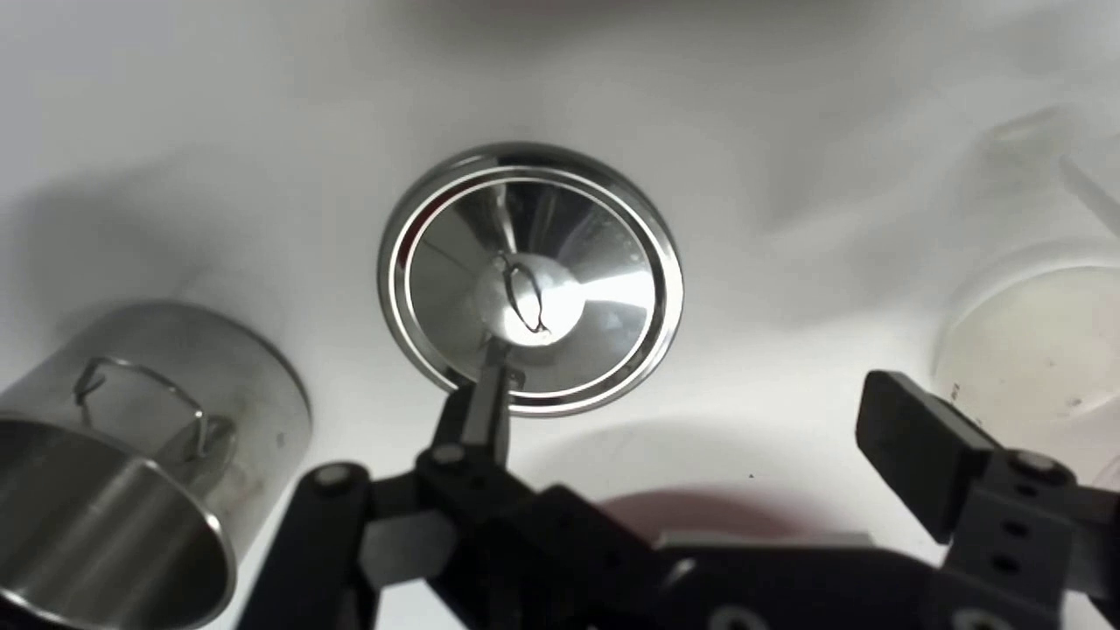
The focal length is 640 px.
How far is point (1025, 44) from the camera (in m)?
0.17
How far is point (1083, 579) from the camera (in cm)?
11.4
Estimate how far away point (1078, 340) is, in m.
0.20
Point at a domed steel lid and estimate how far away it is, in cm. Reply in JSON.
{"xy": [530, 265], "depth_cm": 20.6}
